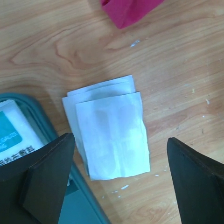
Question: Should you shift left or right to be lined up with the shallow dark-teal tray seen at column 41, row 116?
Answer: left

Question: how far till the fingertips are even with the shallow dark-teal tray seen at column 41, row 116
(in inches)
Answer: 0.9

